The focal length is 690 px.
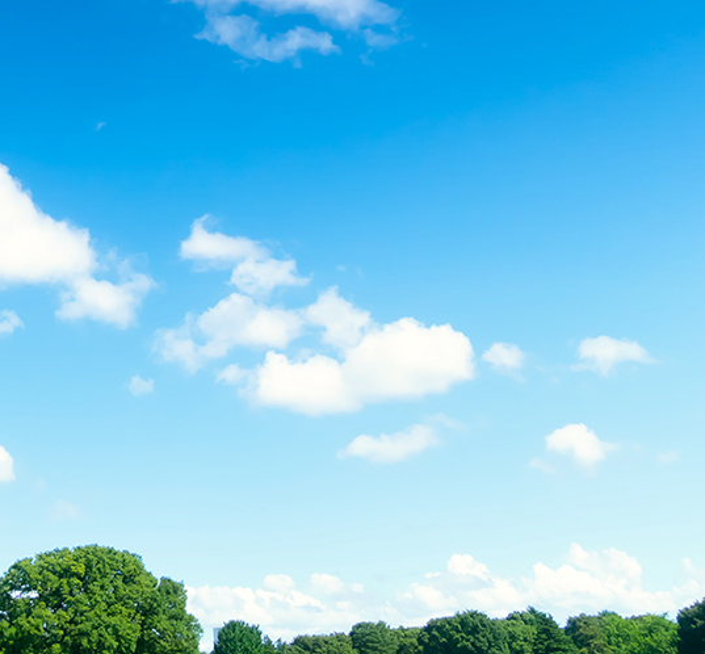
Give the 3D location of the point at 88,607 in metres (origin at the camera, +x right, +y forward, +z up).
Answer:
(-25.12, 65.12, -26.88)

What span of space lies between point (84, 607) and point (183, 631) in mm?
11061

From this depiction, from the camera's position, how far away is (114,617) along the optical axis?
63425 millimetres

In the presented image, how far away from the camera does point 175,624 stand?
70610 mm

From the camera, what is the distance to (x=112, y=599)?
67068 mm

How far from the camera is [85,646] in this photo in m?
61.0

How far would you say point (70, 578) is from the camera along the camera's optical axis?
2629 inches

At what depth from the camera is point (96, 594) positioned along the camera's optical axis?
66.3 m

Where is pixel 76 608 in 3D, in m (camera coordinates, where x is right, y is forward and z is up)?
(-26.02, 64.55, -26.77)

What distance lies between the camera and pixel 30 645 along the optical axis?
61891 millimetres

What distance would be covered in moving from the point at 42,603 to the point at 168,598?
1262cm

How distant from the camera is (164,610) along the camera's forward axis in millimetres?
70229

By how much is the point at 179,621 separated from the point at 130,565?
7.84m

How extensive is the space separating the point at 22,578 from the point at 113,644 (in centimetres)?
1267

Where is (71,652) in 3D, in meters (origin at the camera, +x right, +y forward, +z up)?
(-25.46, 61.98, -29.63)

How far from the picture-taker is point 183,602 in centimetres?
7336
